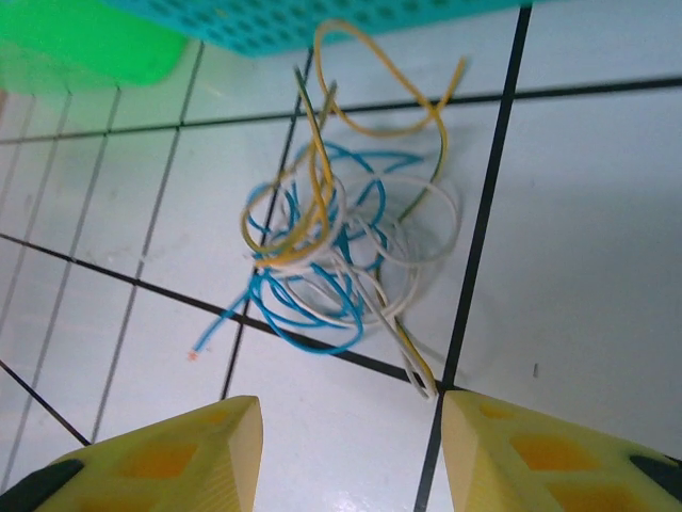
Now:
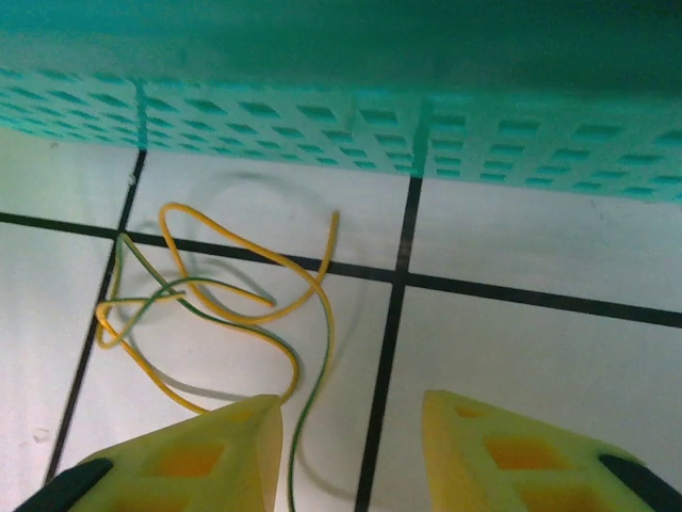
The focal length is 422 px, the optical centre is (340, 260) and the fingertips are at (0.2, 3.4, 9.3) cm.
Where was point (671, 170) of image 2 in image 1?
out of view
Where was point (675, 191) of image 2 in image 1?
out of view
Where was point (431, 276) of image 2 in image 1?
[535, 88]
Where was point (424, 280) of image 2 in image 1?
[530, 92]
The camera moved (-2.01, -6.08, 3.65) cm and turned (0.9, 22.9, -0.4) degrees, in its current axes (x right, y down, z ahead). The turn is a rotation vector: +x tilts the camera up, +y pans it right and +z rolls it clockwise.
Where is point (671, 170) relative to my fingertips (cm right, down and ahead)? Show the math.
Match in image 1: out of view, so can't triangulate
Estimated depth ≈ 7.6 cm
Right of the camera = (x - centre x) * depth / focal length = (671 - 340) * 7.6 / 422 = 6.0 cm
Down from the camera = (y - centre y) * depth / focal length = (170 - 260) * 7.6 / 422 = -1.6 cm
Offset = (right, down, depth) - fingertips = (6.0, -1.6, 7.6) - (0.2, 3.4, 9.3) = (5.8, -5.0, -1.7) cm
Would the fingertips close on that exact spot? no
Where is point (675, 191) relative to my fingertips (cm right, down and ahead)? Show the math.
Match in image 1: out of view, so can't triangulate
Estimated depth ≈ 9.3 cm
Right of the camera = (x - centre x) * depth / focal length = (675 - 340) * 9.3 / 422 = 7.4 cm
Down from the camera = (y - centre y) * depth / focal length = (191 - 260) * 9.3 / 422 = -1.5 cm
Offset = (right, down, depth) - fingertips = (7.4, -1.5, 9.3) - (0.2, 3.4, 9.3) = (7.2, -4.9, 0.0) cm
Would the fingertips close on that exact spot? no
